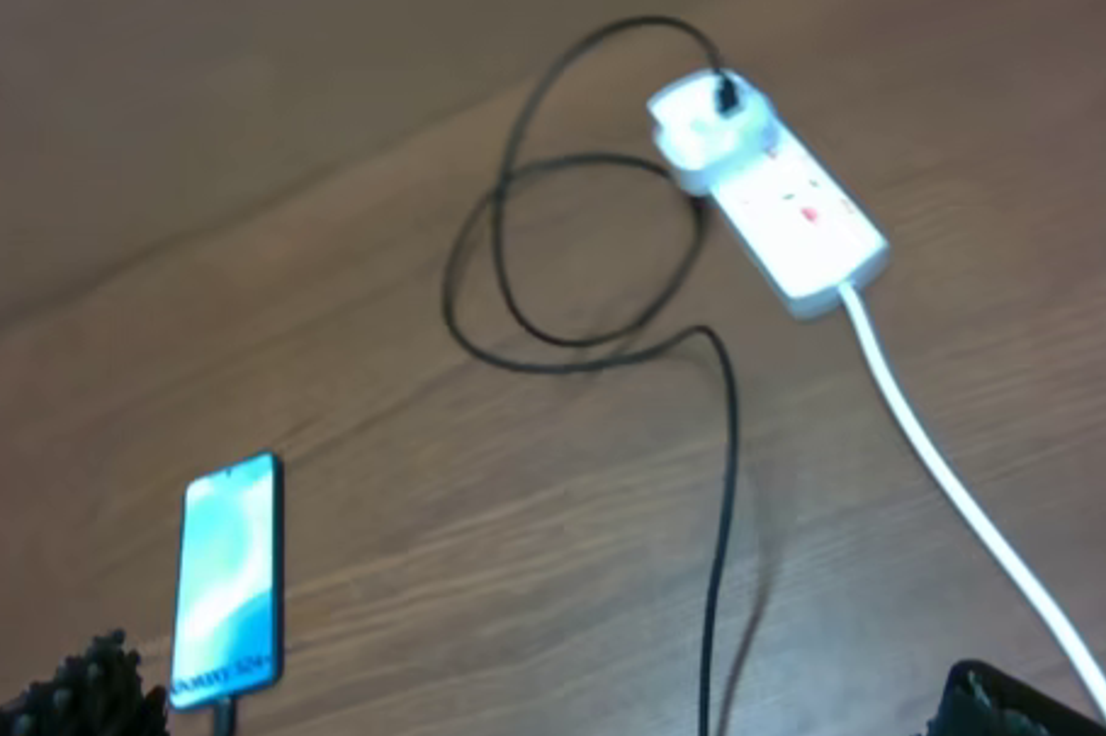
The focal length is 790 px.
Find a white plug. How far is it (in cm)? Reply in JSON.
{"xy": [740, 159], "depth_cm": 48.3}
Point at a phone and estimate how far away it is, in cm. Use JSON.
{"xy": [227, 664], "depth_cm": 46.8}
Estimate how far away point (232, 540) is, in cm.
51.2
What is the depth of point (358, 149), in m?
0.68
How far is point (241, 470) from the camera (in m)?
0.54
